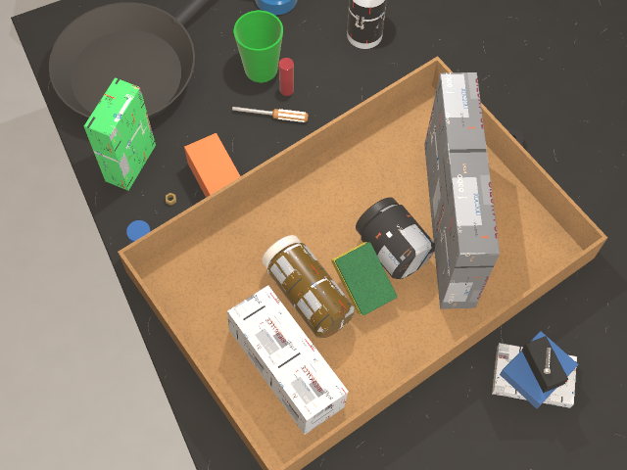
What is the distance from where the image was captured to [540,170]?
4.797ft

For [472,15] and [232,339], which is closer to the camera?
[232,339]

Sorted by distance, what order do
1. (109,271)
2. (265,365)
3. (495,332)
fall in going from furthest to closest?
(109,271) → (495,332) → (265,365)

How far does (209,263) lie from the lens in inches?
57.80

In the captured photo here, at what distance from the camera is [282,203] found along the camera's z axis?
1.51m

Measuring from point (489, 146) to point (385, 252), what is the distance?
28.9cm

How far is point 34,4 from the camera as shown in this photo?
98.19 inches

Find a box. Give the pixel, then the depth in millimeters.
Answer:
(538, 364), 1328 millimeters

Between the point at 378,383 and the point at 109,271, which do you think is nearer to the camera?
the point at 378,383

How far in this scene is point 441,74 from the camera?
137.8 centimetres

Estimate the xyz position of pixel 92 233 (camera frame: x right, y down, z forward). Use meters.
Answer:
(-0.511, -0.003, 2.212)

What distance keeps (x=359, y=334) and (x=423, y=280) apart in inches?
5.23

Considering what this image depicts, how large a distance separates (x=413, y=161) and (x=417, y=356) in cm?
33.1

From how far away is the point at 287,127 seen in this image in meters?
1.58

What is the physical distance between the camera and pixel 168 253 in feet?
4.84

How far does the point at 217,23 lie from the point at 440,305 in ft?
2.09

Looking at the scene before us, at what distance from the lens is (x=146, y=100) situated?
1.59 meters

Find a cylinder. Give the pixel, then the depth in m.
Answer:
(286,76), 1.554 m

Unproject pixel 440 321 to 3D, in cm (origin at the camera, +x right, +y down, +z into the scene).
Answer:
(19.0, 13.0, 143.1)
